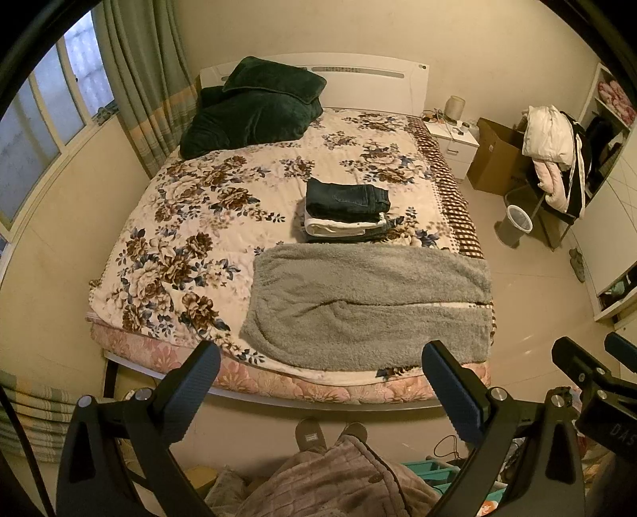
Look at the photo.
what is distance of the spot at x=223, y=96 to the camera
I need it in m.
Roughly 1.341 metres.
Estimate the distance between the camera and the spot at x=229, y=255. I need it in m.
Around 0.897 metres.
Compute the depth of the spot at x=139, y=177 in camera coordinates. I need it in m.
1.268 metres or so.
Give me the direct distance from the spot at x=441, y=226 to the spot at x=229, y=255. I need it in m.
I get 0.877 metres.
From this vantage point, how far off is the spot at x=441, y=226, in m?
The camera is 0.939 metres from the spot at x=441, y=226.
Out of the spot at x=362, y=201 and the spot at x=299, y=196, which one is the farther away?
It would be the spot at x=299, y=196.
